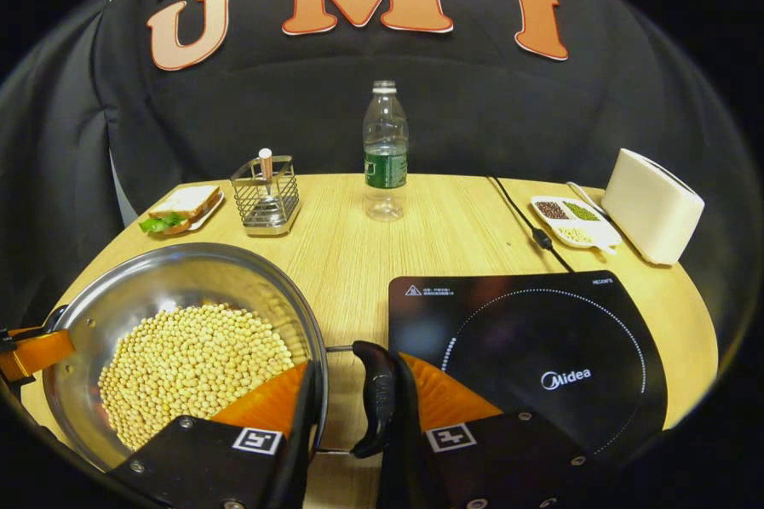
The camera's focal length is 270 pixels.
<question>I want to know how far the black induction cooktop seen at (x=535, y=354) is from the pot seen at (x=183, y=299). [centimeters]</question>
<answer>33.7 cm</answer>
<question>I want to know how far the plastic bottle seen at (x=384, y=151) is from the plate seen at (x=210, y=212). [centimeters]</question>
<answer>35.5 cm</answer>
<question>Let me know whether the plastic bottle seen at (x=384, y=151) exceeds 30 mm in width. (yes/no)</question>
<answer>Yes</answer>
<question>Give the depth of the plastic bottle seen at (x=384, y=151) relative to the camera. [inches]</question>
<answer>14.8 in</answer>
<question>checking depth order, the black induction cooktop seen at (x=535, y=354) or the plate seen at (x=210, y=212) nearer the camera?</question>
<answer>The black induction cooktop</answer>
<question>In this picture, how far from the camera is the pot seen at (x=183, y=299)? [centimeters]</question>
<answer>24.2 cm</answer>
